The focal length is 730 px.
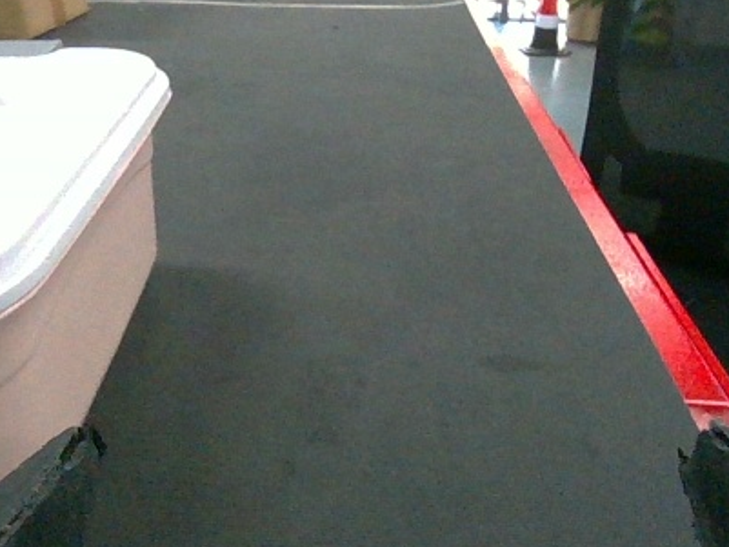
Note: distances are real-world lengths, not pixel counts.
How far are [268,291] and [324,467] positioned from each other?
0.601 feet

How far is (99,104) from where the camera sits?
0.410 metres

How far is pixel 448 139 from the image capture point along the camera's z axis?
0.844 m

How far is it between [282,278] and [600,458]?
265 mm

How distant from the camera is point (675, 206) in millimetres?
1355

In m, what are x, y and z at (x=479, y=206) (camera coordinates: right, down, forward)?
(0.106, -0.062, 0.689)

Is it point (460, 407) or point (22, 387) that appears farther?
point (460, 407)

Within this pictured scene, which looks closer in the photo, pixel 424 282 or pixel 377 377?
pixel 377 377

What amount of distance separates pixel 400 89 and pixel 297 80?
0.147m

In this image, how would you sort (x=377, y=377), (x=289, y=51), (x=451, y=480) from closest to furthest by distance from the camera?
(x=451, y=480) < (x=377, y=377) < (x=289, y=51)

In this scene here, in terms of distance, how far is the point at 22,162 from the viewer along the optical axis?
33.6cm

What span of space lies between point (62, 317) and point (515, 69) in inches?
35.01

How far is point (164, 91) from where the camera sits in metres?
0.459

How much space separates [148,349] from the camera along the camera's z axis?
1.551 ft

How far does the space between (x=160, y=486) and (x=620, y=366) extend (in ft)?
0.973

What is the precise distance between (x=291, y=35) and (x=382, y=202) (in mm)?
669

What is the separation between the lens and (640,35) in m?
1.318

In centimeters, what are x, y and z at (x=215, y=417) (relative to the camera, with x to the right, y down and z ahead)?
(-8.7, 8.4, 42.0)

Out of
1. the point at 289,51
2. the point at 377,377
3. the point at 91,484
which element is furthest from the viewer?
the point at 289,51

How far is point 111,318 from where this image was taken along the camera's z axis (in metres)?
0.437

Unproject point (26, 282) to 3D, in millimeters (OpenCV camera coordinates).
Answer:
(-128, 4, 269)

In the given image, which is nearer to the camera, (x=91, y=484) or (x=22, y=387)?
(x=91, y=484)

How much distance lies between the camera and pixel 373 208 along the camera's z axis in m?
0.677
